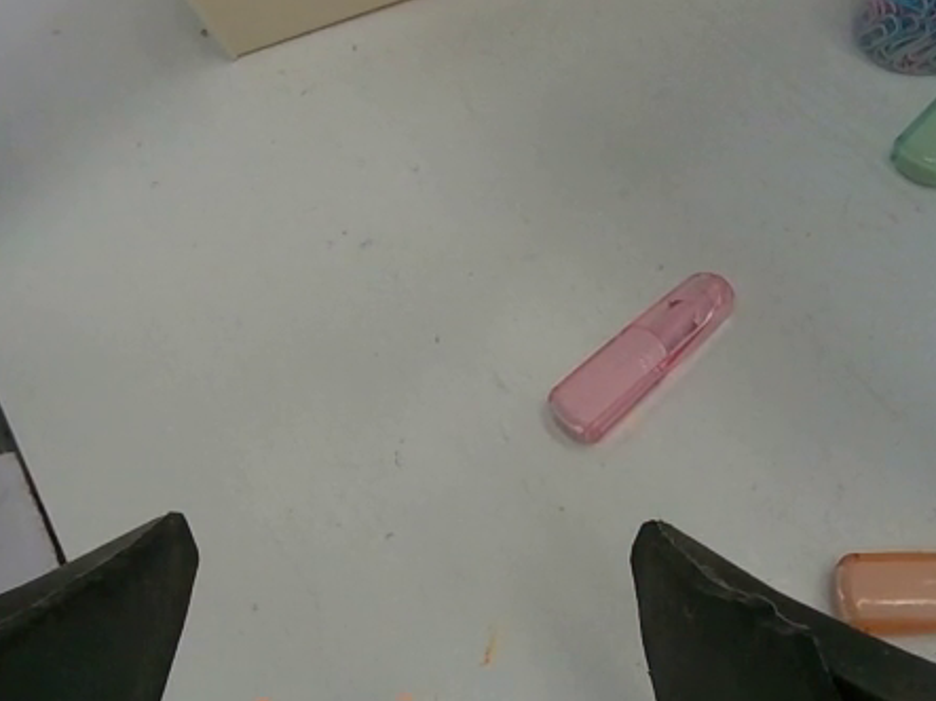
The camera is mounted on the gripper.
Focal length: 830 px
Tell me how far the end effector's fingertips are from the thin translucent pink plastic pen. approx. 19.5cm
